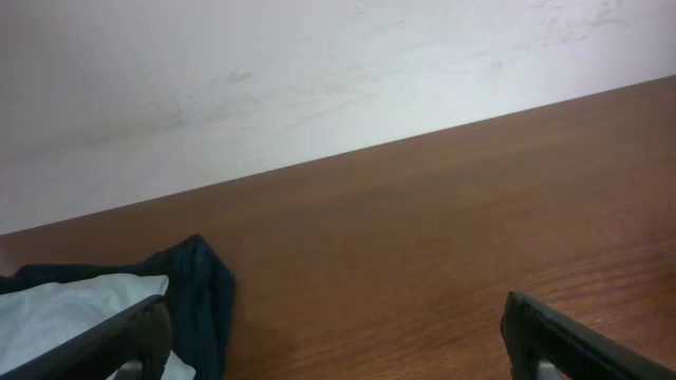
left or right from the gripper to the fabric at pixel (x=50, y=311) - left
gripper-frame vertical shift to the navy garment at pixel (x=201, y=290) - down 160 mm
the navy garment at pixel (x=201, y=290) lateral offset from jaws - left 133 mm
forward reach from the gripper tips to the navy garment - 183 mm
